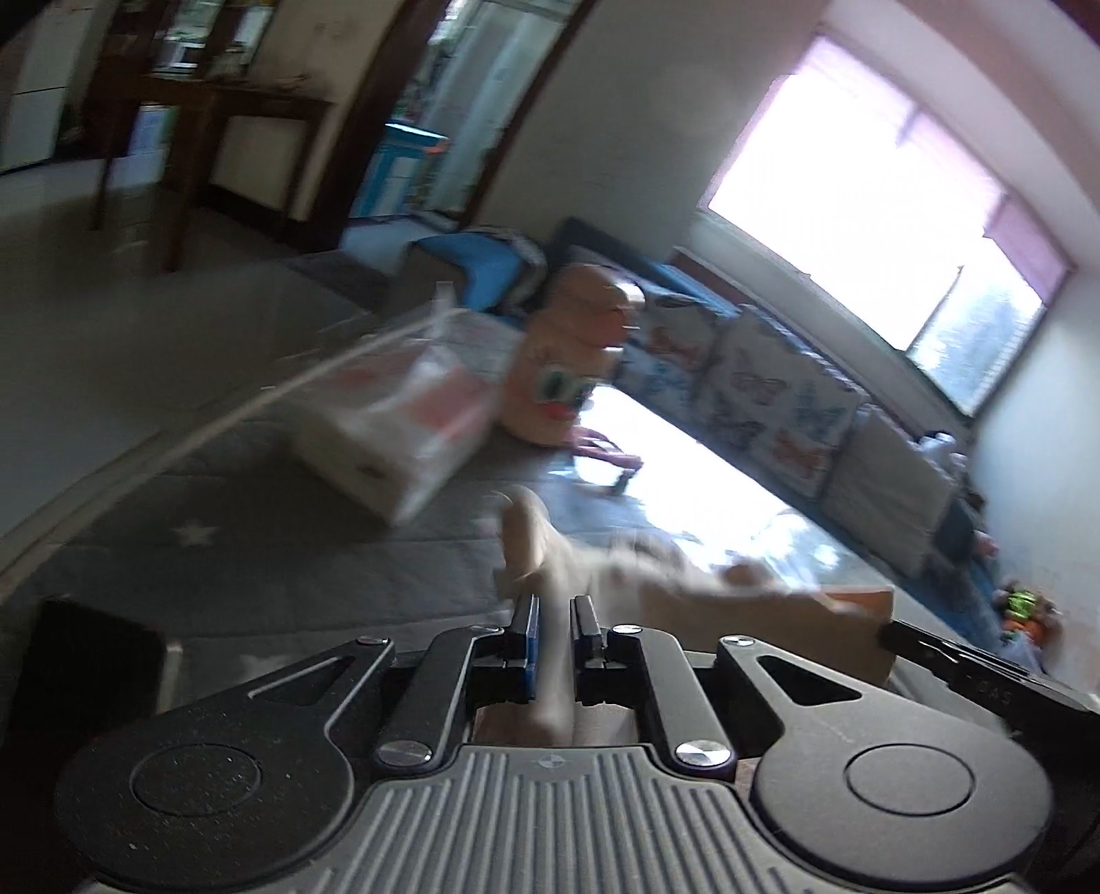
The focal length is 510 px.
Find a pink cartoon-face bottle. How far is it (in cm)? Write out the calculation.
Location: (570, 349)
Endpoints: (527, 440), (607, 268)
Apparent size = √((607 − 527)² + (440 − 268)²) = 190 px
True size ≈ 15.7 cm
Depth = focal length × true size / apparent size = 510 × 15.7 / 190 = 42.1 cm
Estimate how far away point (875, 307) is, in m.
2.31
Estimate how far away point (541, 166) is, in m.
1.76
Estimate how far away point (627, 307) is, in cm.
37.7
